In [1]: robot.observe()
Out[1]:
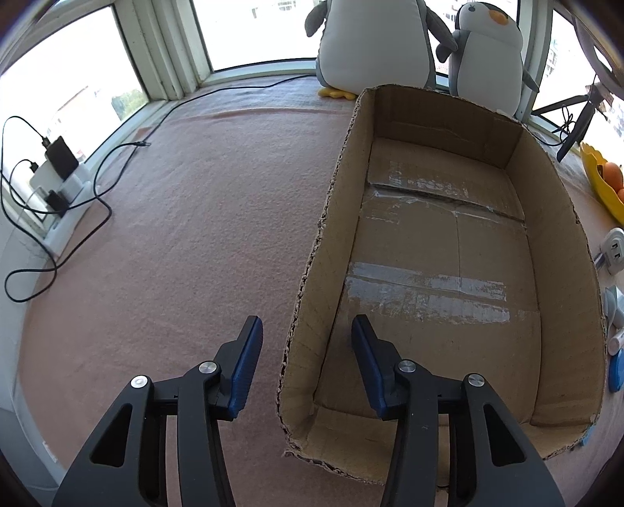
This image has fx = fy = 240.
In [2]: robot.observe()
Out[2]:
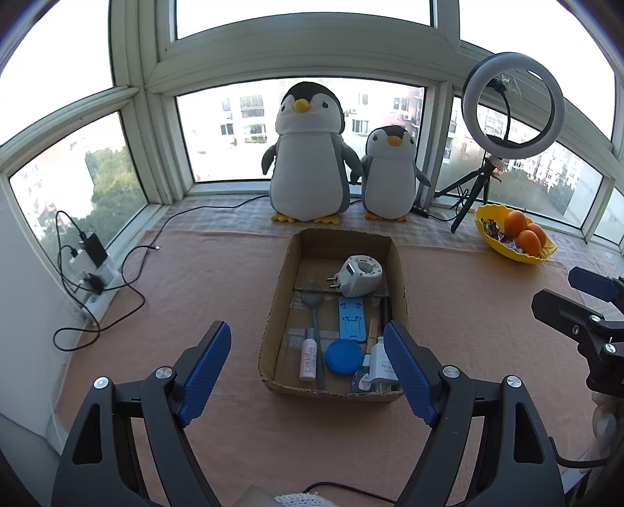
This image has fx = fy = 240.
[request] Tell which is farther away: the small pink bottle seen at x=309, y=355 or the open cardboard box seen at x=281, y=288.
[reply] The open cardboard box.
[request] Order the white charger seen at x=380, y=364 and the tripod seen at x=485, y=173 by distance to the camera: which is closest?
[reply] The white charger.
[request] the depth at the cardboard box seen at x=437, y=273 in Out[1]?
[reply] About 14.0 centimetres.
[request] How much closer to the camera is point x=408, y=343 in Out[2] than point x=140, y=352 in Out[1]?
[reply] 4.7 centimetres.
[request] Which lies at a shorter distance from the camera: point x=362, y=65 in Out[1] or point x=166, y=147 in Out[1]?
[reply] Point x=362, y=65 in Out[1].
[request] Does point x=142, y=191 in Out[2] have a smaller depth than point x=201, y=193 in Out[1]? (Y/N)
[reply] N.
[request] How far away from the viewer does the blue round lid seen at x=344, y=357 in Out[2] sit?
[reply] About 28.8 centimetres.
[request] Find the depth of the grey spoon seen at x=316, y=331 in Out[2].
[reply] About 32.9 centimetres.
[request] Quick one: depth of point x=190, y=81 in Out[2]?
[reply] About 40.3 centimetres.
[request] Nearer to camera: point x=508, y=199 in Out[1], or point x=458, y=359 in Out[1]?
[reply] Point x=458, y=359 in Out[1].
